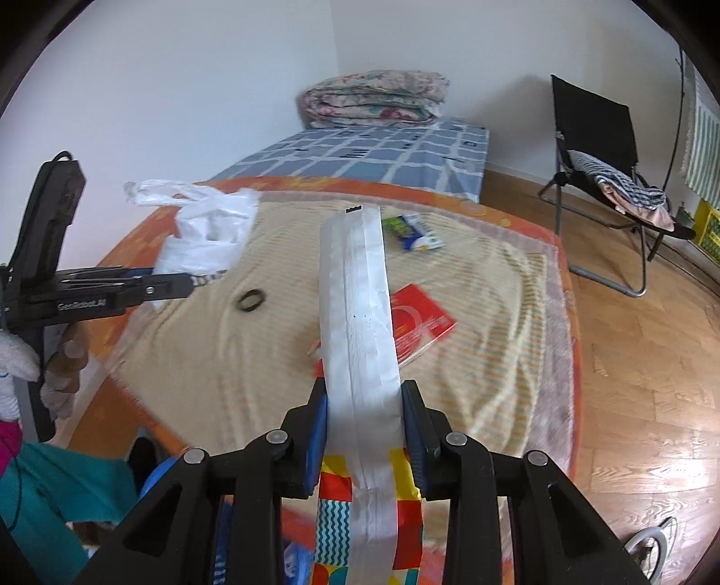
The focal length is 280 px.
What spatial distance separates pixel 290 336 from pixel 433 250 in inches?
9.63

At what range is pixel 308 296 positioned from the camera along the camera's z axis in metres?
0.360

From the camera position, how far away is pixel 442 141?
3.165ft

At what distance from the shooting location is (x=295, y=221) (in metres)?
0.483

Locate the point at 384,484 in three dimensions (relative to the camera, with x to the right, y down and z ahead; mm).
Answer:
(8, 63, 88)

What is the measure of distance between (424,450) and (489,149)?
1.867 m

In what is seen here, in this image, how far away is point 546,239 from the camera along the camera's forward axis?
46.6cm

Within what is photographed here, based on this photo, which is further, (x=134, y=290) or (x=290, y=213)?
(x=290, y=213)

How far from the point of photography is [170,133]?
2.150 ft

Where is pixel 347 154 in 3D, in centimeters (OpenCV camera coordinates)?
(-5.2, -56.1, 86.3)

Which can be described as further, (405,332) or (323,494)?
(405,332)

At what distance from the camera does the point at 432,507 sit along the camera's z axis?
0.648ft

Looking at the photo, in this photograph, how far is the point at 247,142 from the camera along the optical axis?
1013 millimetres

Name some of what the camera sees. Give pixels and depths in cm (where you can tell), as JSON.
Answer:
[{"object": "black folding chair", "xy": [599, 149]}, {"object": "red flat box", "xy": [419, 322], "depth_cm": 29.8}, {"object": "long silver snack packet", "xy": [358, 324], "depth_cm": 11.9}]

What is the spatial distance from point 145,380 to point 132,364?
0.046 m

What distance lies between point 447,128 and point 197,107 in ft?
3.955

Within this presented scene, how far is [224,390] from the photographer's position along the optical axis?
10.98 inches

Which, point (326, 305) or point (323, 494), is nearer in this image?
point (323, 494)
